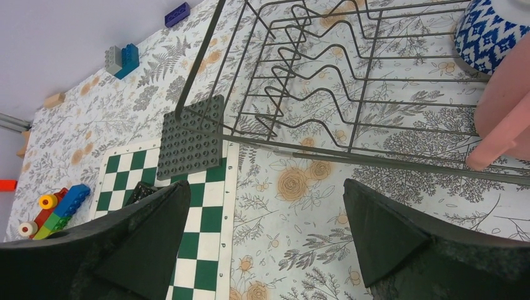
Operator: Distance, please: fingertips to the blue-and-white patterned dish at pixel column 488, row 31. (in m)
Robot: 0.264 meters.
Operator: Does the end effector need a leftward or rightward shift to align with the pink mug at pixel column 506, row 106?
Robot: Right.
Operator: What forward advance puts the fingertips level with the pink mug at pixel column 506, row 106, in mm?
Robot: 71 millimeters.
